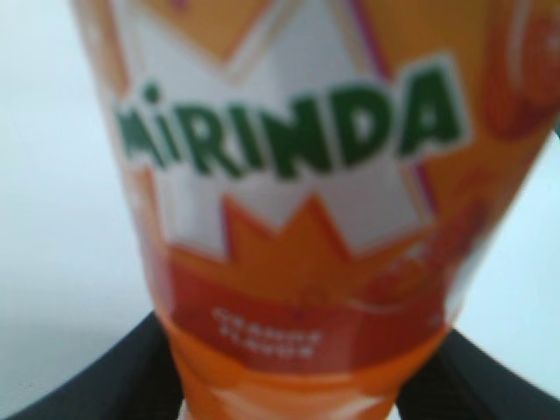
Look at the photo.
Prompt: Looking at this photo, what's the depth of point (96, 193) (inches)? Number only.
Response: 9

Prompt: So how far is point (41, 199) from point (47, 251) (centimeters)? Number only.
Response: 4

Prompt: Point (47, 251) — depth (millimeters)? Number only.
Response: 194

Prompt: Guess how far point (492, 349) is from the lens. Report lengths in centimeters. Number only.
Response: 17

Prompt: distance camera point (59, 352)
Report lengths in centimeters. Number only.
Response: 16

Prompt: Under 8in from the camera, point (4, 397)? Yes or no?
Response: Yes

